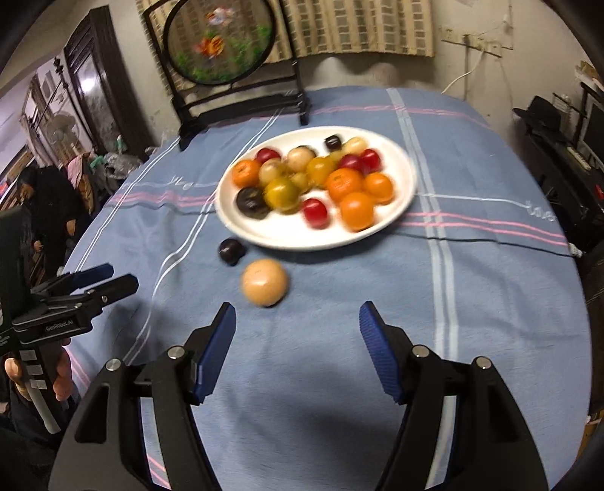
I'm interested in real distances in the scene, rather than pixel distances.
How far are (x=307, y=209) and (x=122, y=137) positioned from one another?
5.681ft

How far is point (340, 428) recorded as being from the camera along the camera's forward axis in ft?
0.443

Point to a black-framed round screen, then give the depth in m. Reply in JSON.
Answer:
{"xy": [226, 76], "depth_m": 0.442}

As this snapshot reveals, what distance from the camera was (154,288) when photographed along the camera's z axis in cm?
25.3

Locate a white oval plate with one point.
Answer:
(286, 235)

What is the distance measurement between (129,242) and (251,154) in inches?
10.35

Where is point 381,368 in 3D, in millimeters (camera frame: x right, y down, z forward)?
(33, 49, 80)

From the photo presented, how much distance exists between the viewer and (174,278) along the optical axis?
259 millimetres

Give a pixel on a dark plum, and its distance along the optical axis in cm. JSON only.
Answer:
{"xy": [230, 250], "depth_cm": 24.9}

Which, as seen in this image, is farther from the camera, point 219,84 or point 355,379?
point 219,84

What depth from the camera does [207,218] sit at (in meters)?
0.320

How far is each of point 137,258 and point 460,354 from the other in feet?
1.383

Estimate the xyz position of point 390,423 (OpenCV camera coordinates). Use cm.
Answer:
(6.9, 13.3, 12.7)

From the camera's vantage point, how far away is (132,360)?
19.4 cm

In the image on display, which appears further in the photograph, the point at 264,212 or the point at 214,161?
the point at 214,161

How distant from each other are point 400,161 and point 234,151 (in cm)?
31.9

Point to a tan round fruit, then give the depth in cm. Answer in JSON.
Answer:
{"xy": [265, 282], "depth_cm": 20.6}

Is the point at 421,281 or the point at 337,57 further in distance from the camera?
the point at 337,57

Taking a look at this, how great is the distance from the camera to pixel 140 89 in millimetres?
1061

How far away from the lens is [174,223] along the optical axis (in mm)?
327

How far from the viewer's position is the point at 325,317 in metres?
0.196
